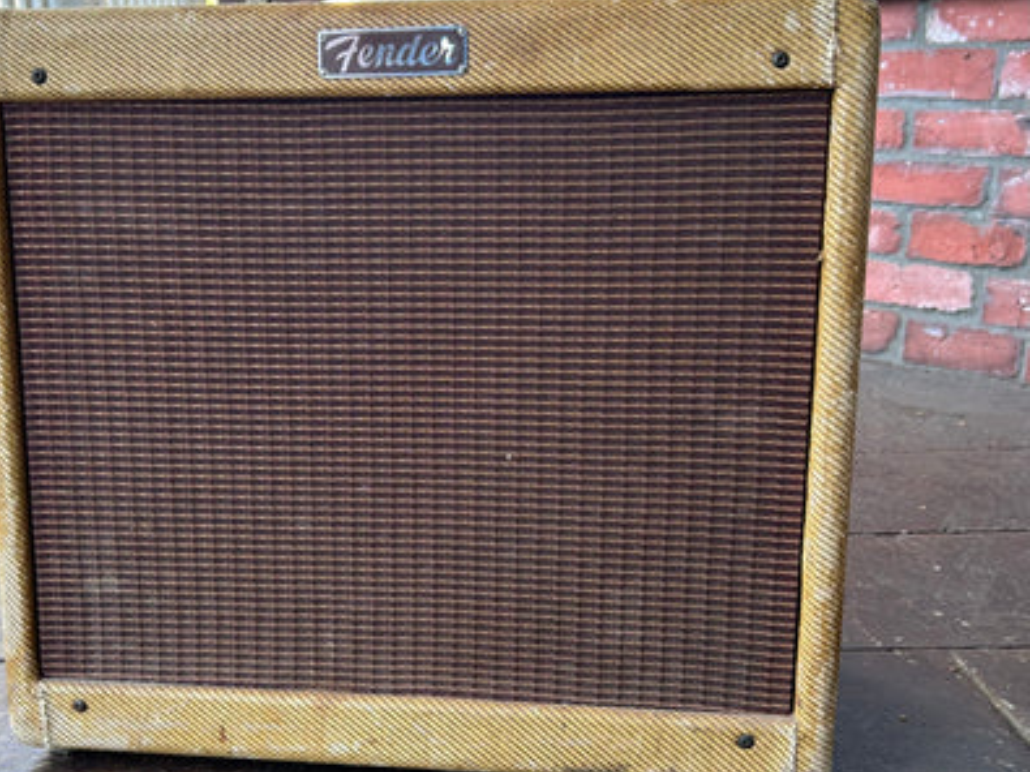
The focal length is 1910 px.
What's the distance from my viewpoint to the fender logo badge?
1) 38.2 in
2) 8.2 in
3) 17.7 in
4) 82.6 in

1)

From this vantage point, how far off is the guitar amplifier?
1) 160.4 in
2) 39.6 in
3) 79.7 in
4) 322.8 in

2)

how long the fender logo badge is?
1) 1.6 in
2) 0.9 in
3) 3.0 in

3)

